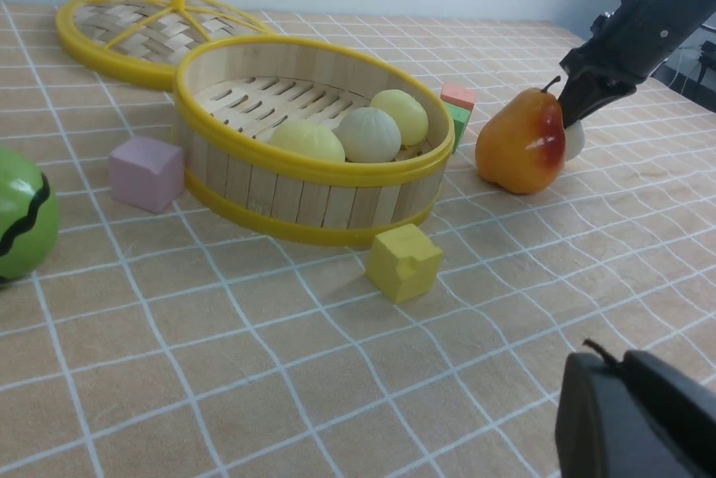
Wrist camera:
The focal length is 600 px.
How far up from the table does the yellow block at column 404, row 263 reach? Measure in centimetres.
3.3 centimeters.
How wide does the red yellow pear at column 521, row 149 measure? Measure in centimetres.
7.6 centimeters.
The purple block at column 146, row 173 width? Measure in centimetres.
5.1 centimeters.
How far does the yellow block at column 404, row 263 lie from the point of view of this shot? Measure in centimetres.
38.7 centimeters.
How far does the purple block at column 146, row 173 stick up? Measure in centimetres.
3.7 centimeters.
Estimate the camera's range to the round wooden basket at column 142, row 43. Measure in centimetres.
56.9 centimeters.
